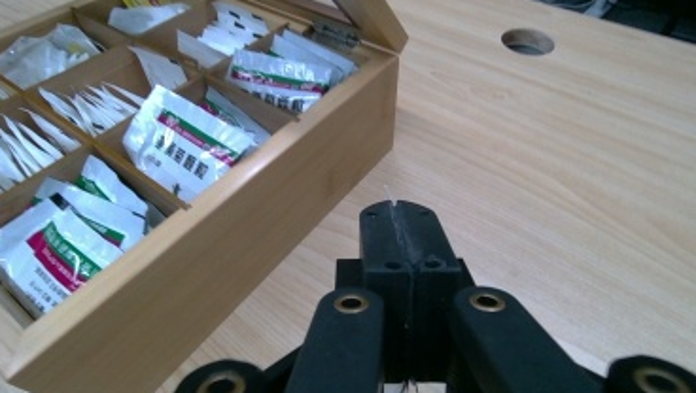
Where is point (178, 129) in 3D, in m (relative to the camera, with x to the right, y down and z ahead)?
(-0.083, -0.033, 0.206)

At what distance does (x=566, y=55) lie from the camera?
1.222 feet

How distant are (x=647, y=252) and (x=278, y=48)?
10.06 inches

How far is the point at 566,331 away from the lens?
20.7cm

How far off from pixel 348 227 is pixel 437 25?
263mm

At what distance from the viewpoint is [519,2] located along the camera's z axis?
0.440m

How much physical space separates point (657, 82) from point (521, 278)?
248 mm

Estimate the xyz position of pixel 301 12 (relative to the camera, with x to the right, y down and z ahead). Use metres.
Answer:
(-0.029, -0.116, 0.261)

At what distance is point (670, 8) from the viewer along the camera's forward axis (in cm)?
164.0

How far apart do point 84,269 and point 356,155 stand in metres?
0.153

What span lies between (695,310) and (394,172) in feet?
0.612

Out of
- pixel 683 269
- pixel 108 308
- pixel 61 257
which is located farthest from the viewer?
pixel 683 269

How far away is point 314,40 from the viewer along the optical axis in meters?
0.261

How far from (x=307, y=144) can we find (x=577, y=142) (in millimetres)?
210

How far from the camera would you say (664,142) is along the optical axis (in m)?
0.294

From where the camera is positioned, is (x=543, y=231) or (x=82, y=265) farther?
(x=543, y=231)

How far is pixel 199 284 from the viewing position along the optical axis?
18.6cm

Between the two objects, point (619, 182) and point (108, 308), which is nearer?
point (108, 308)

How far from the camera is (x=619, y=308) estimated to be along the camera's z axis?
21.4cm

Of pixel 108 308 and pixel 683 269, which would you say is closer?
pixel 108 308

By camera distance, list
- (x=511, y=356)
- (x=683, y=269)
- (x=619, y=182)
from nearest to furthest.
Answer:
(x=511, y=356) → (x=683, y=269) → (x=619, y=182)

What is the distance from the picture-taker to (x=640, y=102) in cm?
32.5

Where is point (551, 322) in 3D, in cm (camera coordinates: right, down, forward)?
(10.7, 6.6, 21.1)
